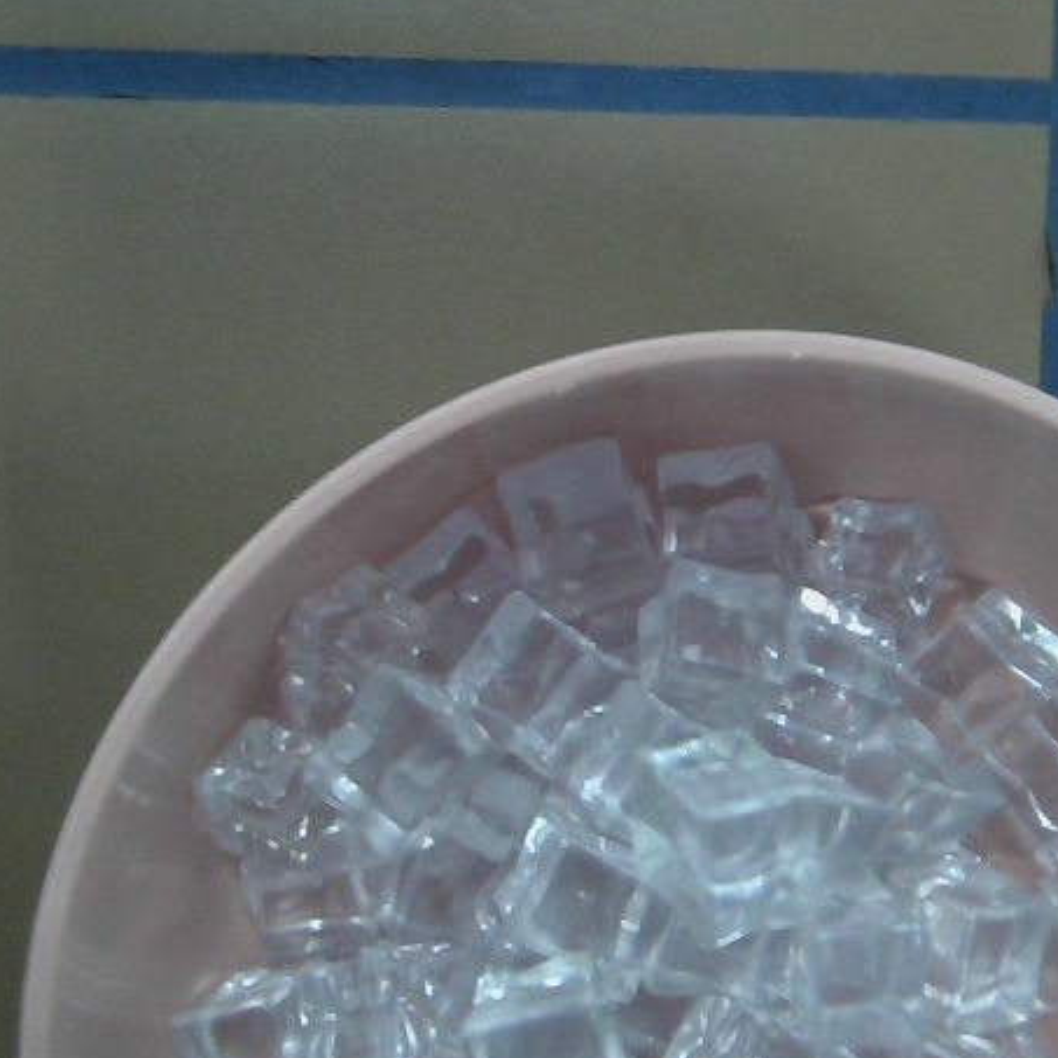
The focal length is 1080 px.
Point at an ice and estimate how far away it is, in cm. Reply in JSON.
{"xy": [349, 627], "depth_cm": 19.1}
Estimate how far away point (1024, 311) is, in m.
0.250
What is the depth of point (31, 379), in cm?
23.0
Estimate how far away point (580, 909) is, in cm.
19.1
